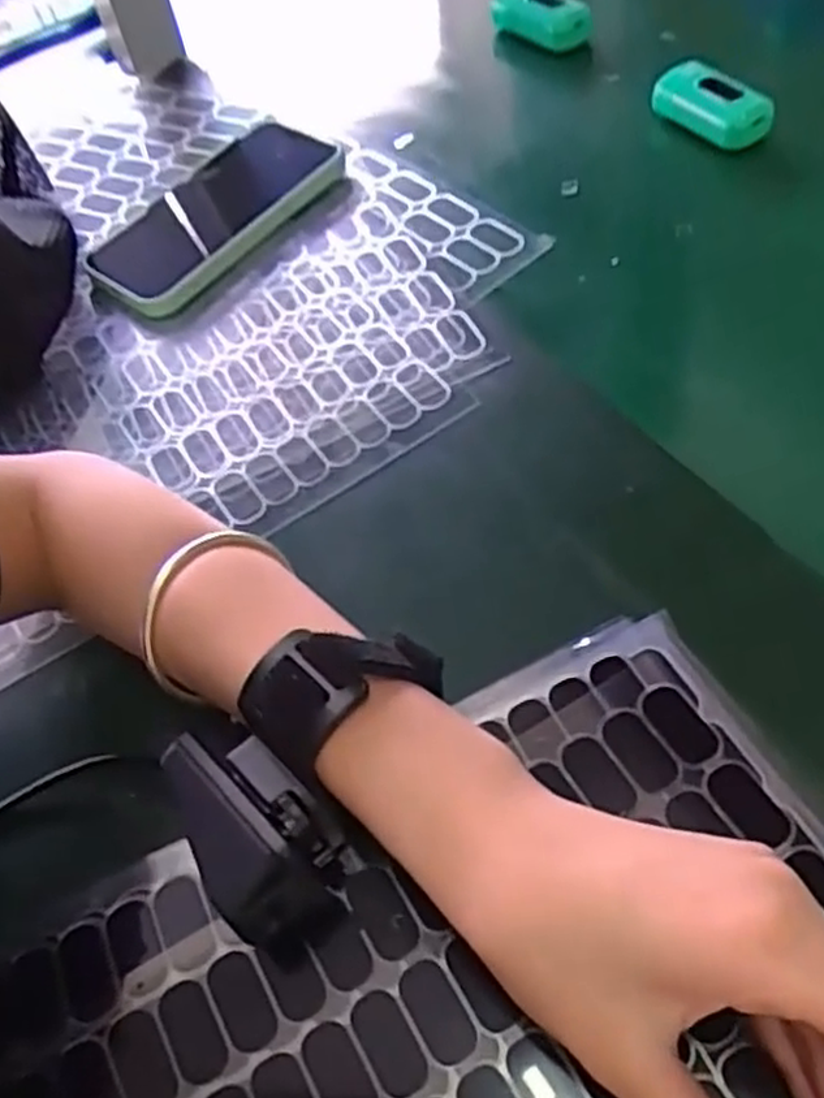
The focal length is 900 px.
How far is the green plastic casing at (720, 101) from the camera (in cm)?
52.4
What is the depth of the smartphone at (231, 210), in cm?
50.9
